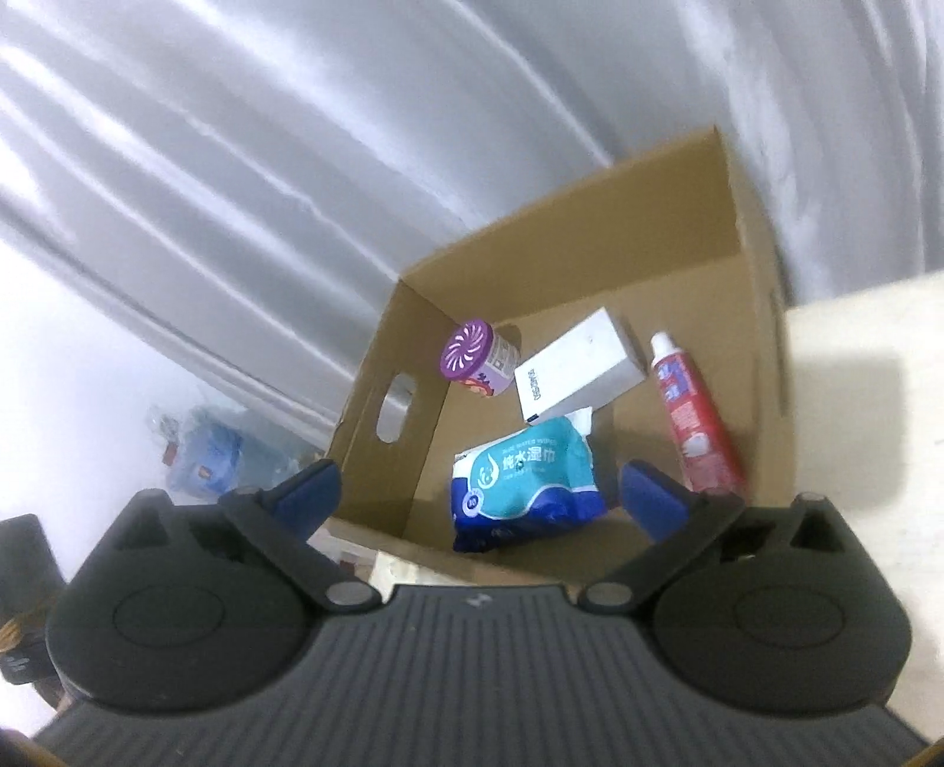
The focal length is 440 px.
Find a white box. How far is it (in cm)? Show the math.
Position in the image: (591, 363)
Opposite edges: (521, 409), (628, 340)
Size in the image = √((628 - 521)² + (409 - 340)²) = 127 px
True size ≈ 10.4 cm
Distance = focal length × true size / size in the image = 440 × 10.4 / 127 = 36.0 cm
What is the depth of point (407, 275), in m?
0.50
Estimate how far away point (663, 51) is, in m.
0.29
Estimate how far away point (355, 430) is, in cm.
44.7
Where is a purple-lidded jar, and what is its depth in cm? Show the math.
Position in the image: (477, 358)
Opposite edges: (469, 387), (493, 330)
Size in the image = √((493 - 469)² + (387 - 330)²) = 62 px
True size ≈ 6.2 cm
Distance = focal length × true size / size in the image = 440 × 6.2 / 62 = 44.0 cm
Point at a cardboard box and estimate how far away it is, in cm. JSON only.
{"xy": [666, 241], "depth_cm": 34.1}
